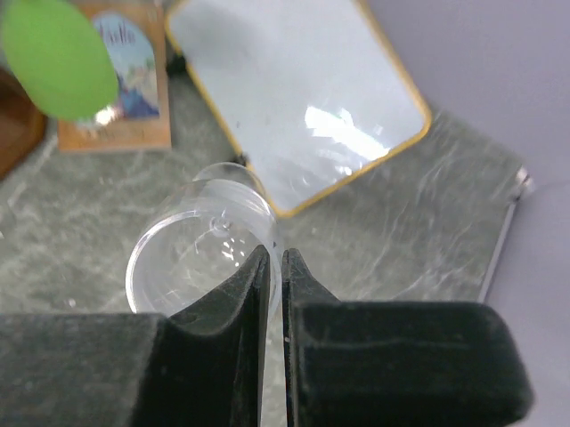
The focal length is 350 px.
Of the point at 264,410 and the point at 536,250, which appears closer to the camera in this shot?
the point at 264,410

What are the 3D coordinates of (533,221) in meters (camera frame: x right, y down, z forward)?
(0.385, 0.016, 0.553)

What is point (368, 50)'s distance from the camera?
377 millimetres

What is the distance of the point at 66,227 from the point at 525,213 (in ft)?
2.201

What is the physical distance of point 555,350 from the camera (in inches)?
16.60

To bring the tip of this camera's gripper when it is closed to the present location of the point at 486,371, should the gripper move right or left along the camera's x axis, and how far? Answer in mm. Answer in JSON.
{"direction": "right", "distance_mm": 21}

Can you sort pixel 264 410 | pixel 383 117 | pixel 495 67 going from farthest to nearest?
pixel 495 67
pixel 383 117
pixel 264 410

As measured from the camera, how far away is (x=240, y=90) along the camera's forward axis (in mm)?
426

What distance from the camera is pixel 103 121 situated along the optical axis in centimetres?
42.6

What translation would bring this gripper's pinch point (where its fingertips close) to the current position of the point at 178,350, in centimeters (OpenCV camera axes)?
(-0.8, -0.4, -11.6)

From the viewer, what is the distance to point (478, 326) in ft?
0.111

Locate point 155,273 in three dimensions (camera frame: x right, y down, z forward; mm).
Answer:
(-67, 31, 171)

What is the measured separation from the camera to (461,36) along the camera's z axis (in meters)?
0.422

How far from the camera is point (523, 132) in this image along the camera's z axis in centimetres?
51.1

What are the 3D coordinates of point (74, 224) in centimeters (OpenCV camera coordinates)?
(-25.5, 1.6, 40.8)

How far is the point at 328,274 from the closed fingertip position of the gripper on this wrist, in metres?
0.329

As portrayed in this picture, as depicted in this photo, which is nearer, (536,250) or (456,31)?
(456,31)

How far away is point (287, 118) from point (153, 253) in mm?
286

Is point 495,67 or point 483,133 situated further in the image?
point 483,133

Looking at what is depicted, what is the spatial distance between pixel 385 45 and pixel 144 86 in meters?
0.295

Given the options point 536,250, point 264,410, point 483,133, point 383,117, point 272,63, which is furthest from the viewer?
point 483,133

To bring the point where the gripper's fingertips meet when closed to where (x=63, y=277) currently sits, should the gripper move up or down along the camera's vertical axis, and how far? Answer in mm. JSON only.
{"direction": "down", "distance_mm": 60}

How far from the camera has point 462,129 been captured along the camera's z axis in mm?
553

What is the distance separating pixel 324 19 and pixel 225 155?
201 millimetres

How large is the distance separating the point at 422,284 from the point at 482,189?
0.183 m

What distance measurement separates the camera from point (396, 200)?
1.662ft
